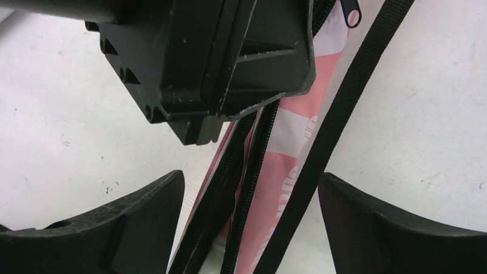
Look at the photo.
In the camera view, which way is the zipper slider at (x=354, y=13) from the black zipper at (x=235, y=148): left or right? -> Right
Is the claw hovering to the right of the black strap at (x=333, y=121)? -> No
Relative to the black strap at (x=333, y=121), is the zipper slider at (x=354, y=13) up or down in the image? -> Up
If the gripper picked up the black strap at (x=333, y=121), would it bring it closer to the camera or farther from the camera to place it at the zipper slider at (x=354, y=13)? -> Closer
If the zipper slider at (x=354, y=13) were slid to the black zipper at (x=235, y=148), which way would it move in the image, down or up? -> Down
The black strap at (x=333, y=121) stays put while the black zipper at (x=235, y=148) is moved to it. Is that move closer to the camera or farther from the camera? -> Farther
